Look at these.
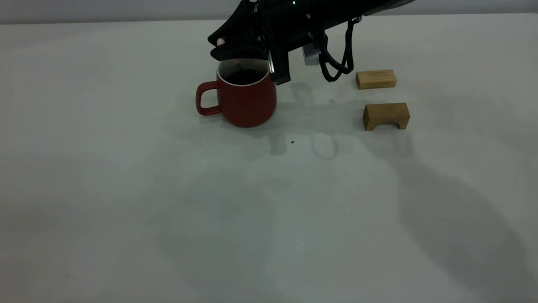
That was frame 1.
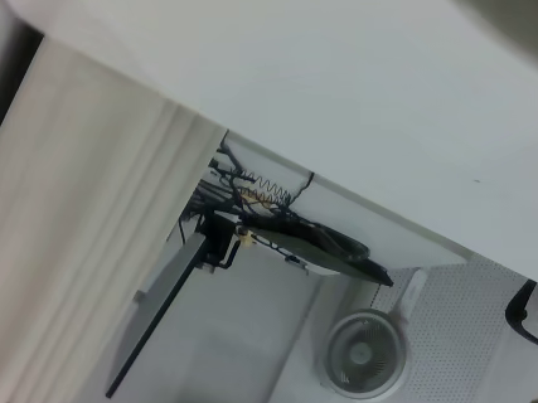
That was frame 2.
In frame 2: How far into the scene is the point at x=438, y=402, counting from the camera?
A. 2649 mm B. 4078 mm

A

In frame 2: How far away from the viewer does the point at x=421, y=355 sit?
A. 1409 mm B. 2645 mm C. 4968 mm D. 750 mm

B

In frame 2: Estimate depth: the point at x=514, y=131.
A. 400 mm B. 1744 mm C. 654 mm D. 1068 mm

A

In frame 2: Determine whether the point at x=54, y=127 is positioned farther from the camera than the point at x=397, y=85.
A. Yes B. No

A

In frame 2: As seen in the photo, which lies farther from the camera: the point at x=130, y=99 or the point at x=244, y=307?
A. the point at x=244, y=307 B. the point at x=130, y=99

A

